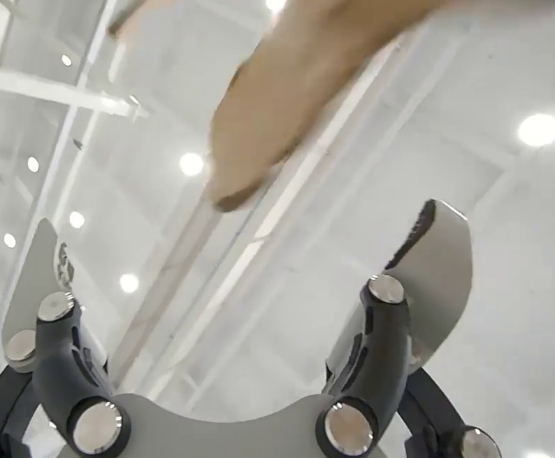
The point at x=154, y=205 is further than the point at x=538, y=82 by how much? Use metres. Roughly is fine.
1.4 meters.
The point at x=296, y=212 is further than the point at x=447, y=300 by how much? Use metres. Roughly is fine.
3.9 meters.
The point at x=309, y=306 is further than the point at x=533, y=287 by how much? Use metres. Roughly is fine.
1.1 meters.
depth of the point at x=135, y=61
Use metres. Roughly is fine.
Maybe 3.7 meters.
How distant is the point at x=296, y=212 from the point at x=533, y=287? Use metres. Roughly is fine.
About 2.4 meters, straight-line.
Checking: how far is the point at x=538, y=82 from the point at x=154, y=205? Use metres. Roughly is fine.
About 4.0 meters, straight-line.
